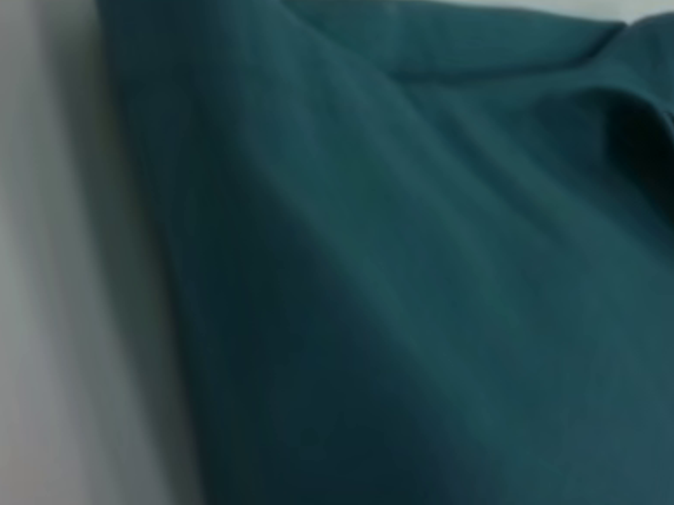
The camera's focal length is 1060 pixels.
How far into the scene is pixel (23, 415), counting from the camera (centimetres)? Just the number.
16.6

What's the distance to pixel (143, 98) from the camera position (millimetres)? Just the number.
198

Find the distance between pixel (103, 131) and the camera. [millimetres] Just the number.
191

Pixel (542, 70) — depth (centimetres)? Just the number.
34.3

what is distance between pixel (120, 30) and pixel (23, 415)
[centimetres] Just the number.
7.5

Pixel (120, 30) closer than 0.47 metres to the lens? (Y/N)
Y

